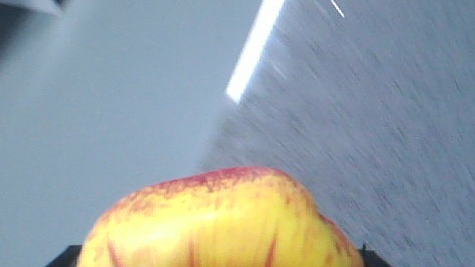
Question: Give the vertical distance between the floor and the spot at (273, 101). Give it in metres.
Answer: Relative to the floor, the height of the spot at (273, 101) is 0.000 meters.

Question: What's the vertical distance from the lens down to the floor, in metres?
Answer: The camera is 0.412 meters above the floor.

